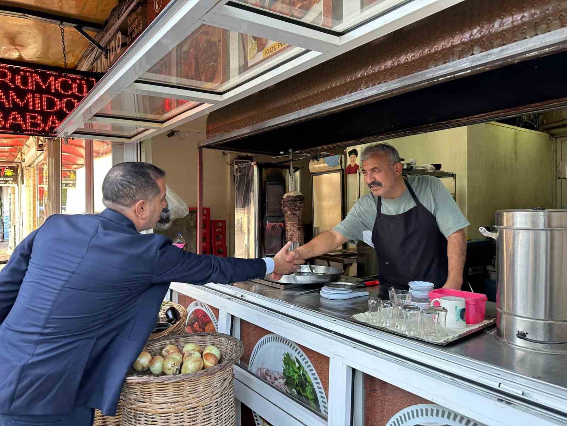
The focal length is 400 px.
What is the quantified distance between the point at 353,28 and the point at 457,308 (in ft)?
3.69

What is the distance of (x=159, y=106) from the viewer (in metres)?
2.77

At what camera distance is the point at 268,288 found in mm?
2500

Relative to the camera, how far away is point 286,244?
256 cm

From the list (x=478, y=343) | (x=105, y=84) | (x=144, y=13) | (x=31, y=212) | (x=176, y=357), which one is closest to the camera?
(x=478, y=343)

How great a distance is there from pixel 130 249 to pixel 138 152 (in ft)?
13.1

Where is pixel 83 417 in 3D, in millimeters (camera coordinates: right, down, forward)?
(-819, 835, 1655)

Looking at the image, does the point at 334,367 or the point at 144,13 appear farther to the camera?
the point at 144,13

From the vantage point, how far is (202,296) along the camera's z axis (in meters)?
2.78

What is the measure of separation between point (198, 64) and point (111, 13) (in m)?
3.25

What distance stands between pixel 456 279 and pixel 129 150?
171 inches

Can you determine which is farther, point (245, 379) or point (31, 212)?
point (31, 212)

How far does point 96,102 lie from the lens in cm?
254

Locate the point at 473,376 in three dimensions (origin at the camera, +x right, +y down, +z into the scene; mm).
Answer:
(570, 490, 1215)

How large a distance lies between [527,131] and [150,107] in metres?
6.39

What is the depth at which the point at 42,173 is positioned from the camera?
9648 millimetres

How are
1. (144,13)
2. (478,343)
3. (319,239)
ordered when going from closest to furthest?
1. (478,343)
2. (319,239)
3. (144,13)

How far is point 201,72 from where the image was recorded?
1.99m

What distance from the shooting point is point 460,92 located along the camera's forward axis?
203cm

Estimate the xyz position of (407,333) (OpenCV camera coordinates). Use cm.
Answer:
(46, 45, 150)

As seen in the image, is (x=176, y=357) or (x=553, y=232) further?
(x=176, y=357)

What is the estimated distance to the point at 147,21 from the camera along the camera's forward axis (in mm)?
2150

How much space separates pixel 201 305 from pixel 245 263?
1097mm
